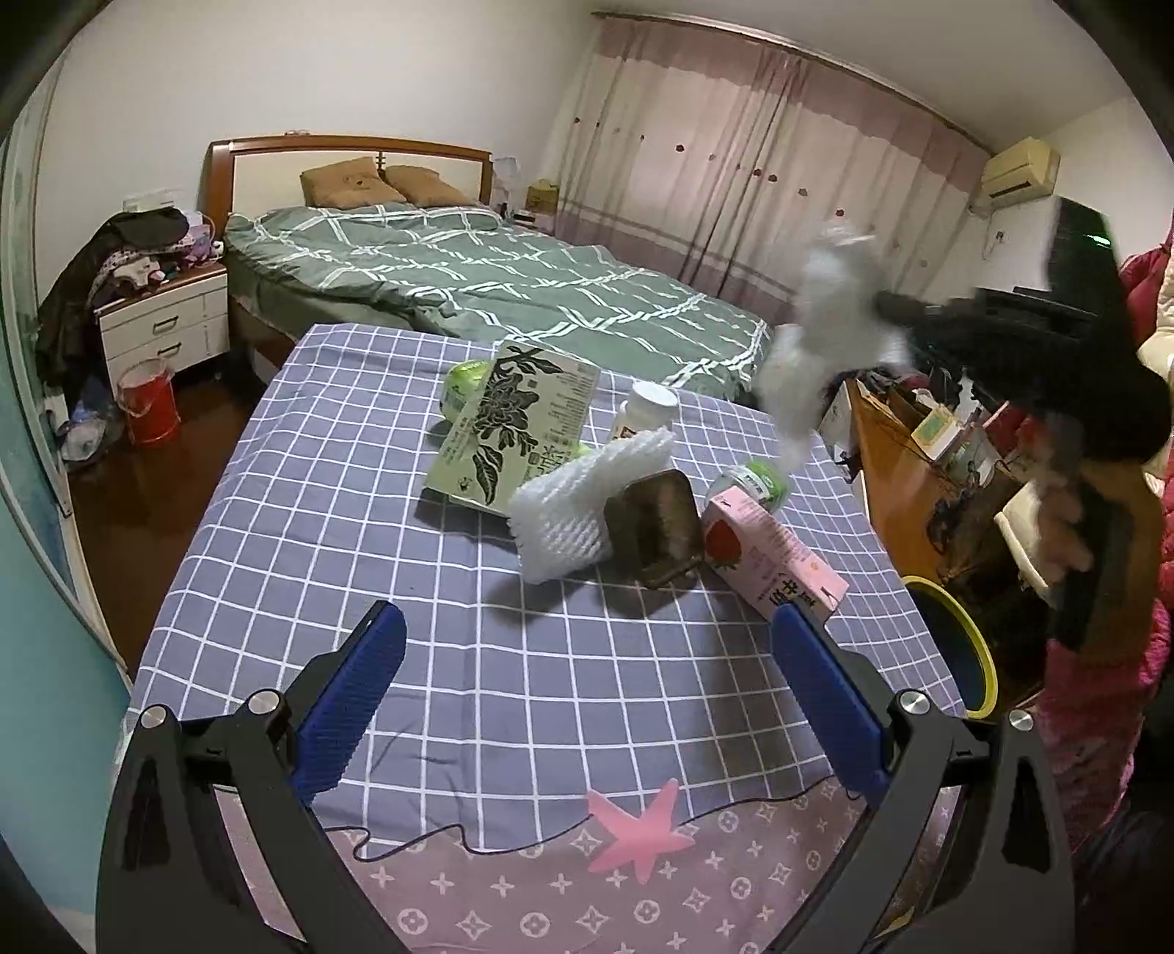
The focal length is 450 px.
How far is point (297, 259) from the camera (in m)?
1.16
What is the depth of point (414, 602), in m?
0.24
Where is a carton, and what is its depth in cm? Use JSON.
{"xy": [775, 554], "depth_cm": 28.8}
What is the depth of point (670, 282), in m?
2.15
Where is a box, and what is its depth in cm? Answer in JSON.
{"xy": [513, 422], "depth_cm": 29.8}
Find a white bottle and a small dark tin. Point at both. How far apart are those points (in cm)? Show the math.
White bottle: at (646, 406), depth ≈ 33.9 cm
Small dark tin: at (654, 529), depth ≈ 29.9 cm
Difference across the image ≈ 8.9 cm
Depth difference = 33.9 - 29.9 = 4.0 cm
Straight-line distance = √(difference across the image² + depth difference²) = √(8.9² + 4.0²) = 9.8 cm
